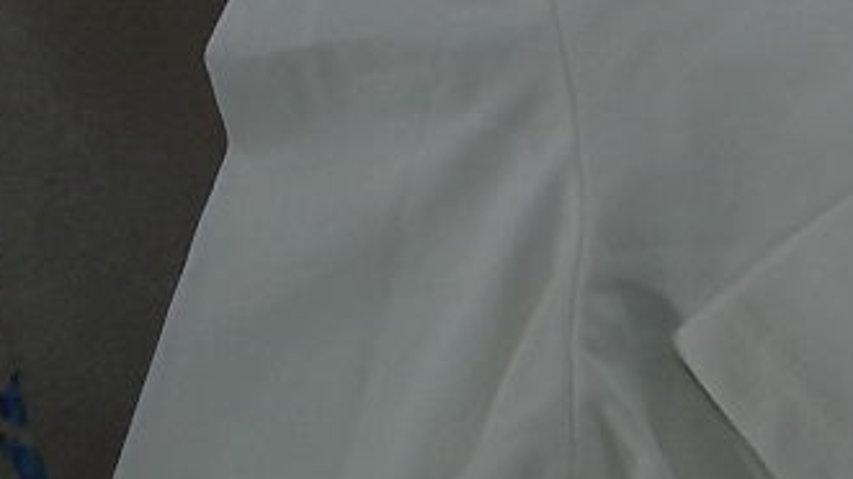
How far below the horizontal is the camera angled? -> 60°
